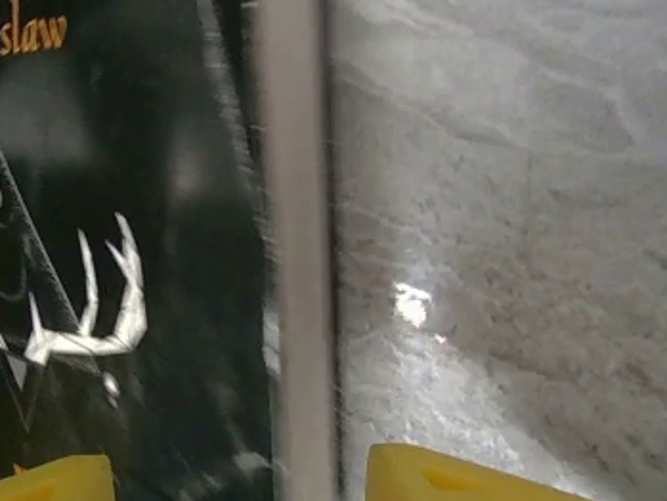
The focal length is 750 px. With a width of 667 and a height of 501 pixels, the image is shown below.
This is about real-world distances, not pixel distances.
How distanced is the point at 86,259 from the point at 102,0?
4.7 cm

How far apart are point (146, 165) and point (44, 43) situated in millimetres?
31

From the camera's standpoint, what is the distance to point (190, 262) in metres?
0.120

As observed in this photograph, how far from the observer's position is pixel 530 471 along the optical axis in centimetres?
10.9

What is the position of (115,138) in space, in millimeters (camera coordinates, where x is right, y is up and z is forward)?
(-37, 19, 121)

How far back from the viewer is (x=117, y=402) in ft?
0.467

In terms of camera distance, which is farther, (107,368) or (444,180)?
(107,368)

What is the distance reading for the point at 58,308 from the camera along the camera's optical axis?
144mm

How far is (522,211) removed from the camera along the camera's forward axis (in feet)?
0.330

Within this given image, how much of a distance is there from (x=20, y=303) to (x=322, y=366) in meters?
0.072

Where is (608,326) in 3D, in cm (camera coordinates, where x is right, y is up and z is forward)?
(3.4, -0.9, 9.8)

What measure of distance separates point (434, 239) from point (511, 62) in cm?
2.7

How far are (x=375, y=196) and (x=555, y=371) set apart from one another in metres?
0.034

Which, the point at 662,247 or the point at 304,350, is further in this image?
the point at 304,350

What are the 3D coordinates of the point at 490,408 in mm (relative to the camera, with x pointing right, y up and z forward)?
(21, -22, 110)

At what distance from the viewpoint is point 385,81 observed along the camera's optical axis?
10.6 centimetres

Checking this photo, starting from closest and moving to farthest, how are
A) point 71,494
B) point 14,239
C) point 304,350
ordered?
point 71,494 < point 304,350 < point 14,239

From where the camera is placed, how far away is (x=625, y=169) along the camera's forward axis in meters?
0.092

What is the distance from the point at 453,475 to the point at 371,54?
57mm

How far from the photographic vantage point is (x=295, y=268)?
0.114 metres

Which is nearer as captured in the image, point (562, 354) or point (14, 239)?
point (562, 354)

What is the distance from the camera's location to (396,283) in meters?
0.114

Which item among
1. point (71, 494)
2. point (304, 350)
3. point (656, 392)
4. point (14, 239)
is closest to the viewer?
point (71, 494)
